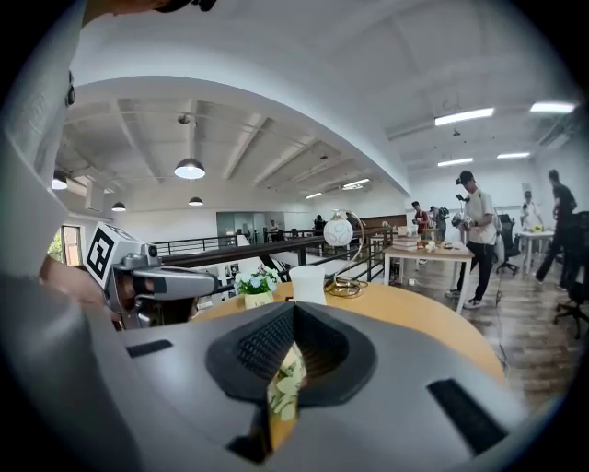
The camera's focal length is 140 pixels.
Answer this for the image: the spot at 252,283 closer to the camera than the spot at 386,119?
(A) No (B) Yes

(B) Yes

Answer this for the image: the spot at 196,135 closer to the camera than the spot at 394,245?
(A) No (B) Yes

(A) No

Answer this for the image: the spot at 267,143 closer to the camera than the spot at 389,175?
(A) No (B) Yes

(A) No

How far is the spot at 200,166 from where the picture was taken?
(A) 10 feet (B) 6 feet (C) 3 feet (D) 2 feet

(B) 6 feet

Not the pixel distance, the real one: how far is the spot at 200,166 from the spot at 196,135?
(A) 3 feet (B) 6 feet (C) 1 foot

(B) 6 feet

